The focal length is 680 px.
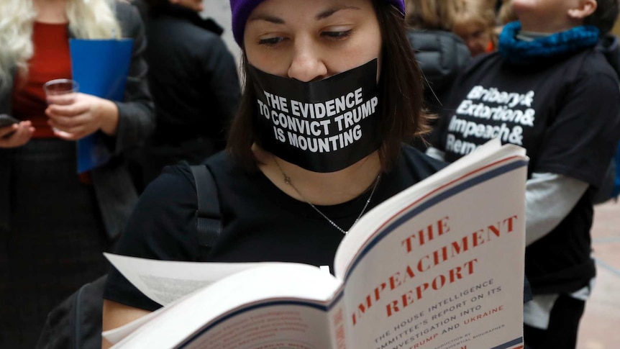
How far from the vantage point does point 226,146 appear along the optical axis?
141 centimetres

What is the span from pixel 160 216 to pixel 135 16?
4.42 ft

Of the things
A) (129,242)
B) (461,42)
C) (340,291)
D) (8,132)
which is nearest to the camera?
(340,291)

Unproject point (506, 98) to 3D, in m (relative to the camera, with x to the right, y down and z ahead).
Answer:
(0.64, -0.25, 2.21)

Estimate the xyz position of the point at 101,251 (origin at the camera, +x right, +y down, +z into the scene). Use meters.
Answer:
(-0.69, 0.25, 2.22)

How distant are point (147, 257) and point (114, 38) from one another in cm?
120

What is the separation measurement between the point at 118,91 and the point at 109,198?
358 millimetres

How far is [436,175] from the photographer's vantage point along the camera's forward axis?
89cm

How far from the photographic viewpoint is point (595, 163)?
6.63ft

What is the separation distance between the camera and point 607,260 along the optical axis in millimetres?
4559

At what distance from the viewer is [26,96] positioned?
207 cm

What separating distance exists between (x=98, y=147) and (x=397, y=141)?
1174mm

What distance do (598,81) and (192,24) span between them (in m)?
1.89

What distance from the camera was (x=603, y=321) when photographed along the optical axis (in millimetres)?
3725

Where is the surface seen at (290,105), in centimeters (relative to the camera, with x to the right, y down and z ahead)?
(-4, -13, 124)

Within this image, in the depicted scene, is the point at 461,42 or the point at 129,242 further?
the point at 461,42

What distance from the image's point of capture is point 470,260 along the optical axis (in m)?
0.98

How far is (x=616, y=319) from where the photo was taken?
12.3 feet

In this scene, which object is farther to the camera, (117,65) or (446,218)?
(117,65)

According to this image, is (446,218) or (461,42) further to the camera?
(461,42)

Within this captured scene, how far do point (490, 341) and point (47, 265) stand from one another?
5.20 ft

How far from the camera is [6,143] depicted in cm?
196

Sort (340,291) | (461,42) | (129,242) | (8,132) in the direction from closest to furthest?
(340,291) → (129,242) → (8,132) → (461,42)
